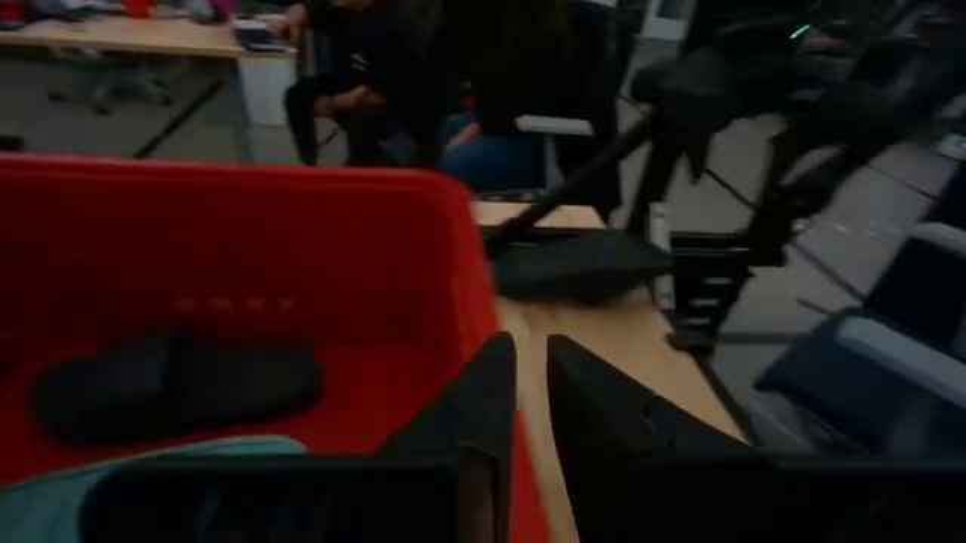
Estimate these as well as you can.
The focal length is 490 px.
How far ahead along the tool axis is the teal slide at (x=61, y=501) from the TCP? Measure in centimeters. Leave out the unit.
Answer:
13.1
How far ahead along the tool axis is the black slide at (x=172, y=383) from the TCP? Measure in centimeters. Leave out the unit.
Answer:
25.9
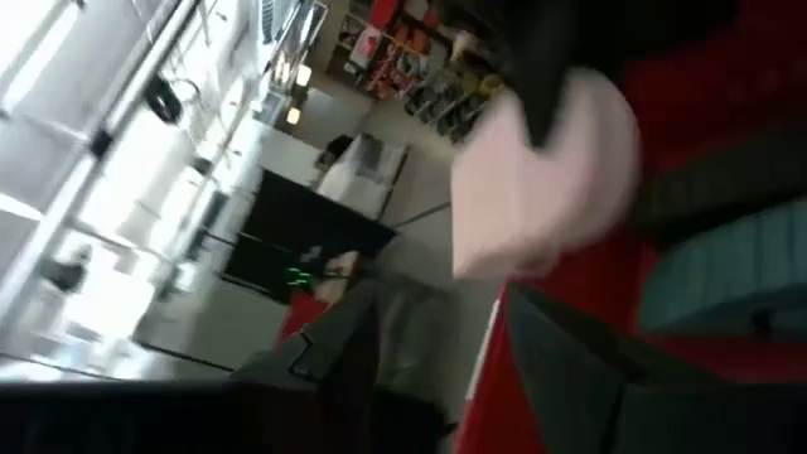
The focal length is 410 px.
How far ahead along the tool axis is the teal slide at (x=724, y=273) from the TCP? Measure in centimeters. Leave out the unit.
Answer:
24.8
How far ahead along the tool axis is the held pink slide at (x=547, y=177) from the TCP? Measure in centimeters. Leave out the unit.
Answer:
7.5
